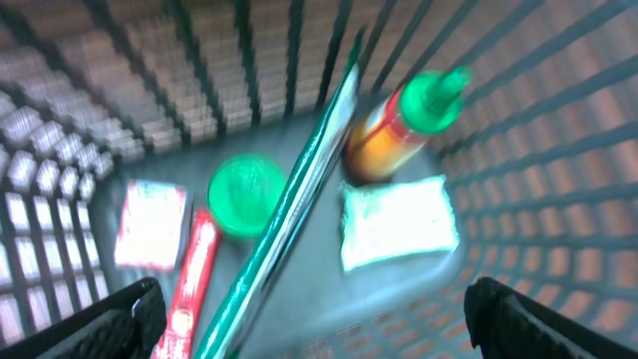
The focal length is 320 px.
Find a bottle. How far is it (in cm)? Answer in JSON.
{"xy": [422, 109], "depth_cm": 21.3}
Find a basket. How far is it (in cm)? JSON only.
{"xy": [154, 86], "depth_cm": 23.3}
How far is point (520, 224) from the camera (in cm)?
28.4
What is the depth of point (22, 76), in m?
0.184
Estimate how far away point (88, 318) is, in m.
0.068
